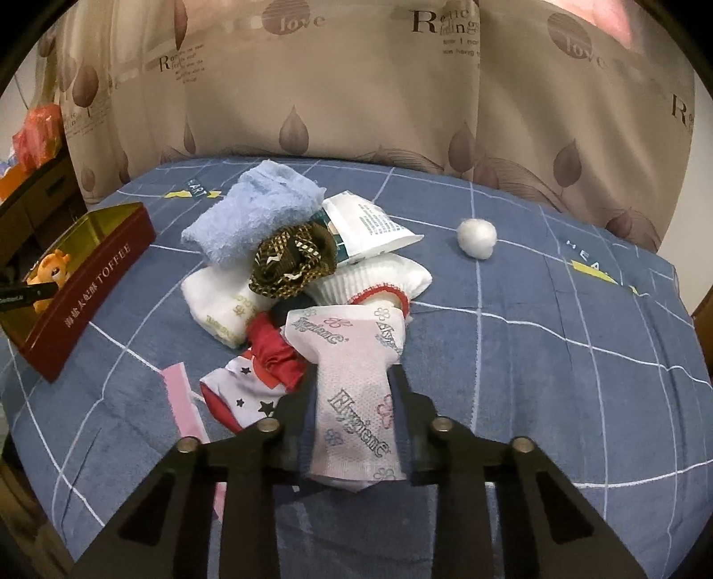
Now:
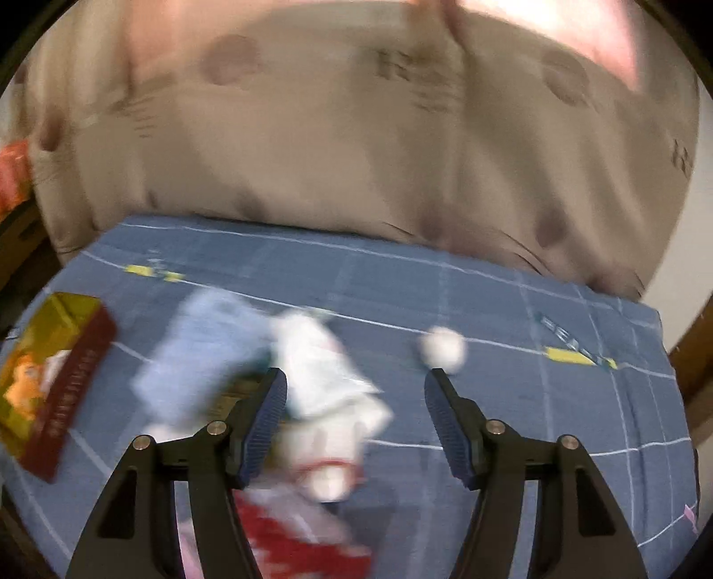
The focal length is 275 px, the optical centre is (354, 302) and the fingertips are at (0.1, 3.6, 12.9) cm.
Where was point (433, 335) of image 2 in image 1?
[468, 222]
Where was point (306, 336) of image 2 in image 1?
[355, 204]
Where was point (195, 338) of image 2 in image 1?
[251, 194]
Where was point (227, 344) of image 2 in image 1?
[285, 195]
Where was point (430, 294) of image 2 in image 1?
[461, 207]
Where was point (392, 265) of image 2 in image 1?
[426, 186]
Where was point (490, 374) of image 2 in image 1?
[521, 267]
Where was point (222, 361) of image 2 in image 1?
[279, 205]
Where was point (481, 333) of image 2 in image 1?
[509, 237]
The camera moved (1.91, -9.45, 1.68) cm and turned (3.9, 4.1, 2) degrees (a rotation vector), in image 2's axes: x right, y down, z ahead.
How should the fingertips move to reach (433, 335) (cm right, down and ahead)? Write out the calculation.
Match in image 1: (468, 222)
Lens distortion: too large to triangulate
Depth by eye ≈ 24.1 cm
Right of the camera ≈ 7.1 cm
Down from the camera ≈ 3.0 cm
Offset = (right, down, depth) - fingertips = (7.1, 3.0, 24.1) - (0.1, 3.6, 12.9) = (7.0, -0.6, 11.2) cm
Would the fingertips close on that exact spot? no
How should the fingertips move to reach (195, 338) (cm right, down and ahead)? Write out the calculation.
Match in image 1: (251, 194)
Lens distortion: too large to triangulate
Depth by eye ≈ 17.4 cm
Right of the camera ≈ -11.5 cm
Down from the camera ≈ 2.6 cm
Offset = (right, down, depth) - fingertips = (-11.5, 2.6, 17.4) - (0.1, 3.6, 12.9) = (-11.6, -1.0, 4.5) cm
Would the fingertips close on that exact spot? no
